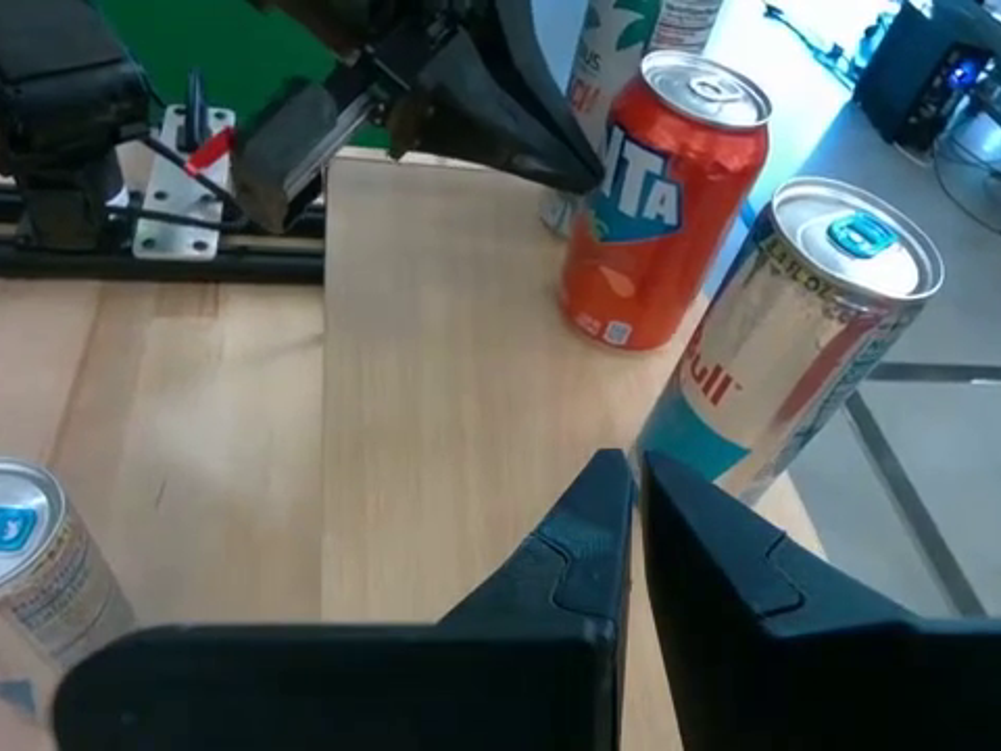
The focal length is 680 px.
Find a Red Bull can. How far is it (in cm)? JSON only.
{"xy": [835, 274], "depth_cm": 17.4}
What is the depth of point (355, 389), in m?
0.28
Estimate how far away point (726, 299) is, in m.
0.20
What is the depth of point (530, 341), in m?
0.32
